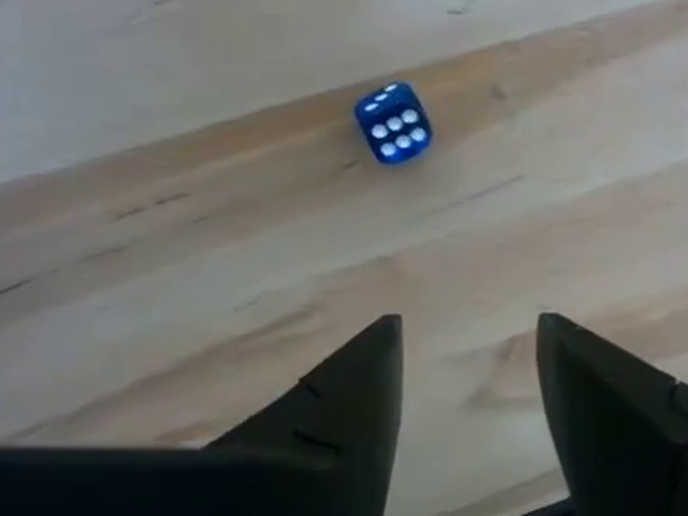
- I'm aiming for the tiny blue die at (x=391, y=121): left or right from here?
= left
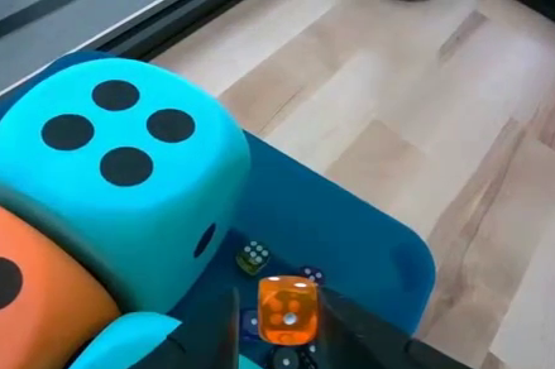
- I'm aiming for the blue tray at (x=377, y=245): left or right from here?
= right
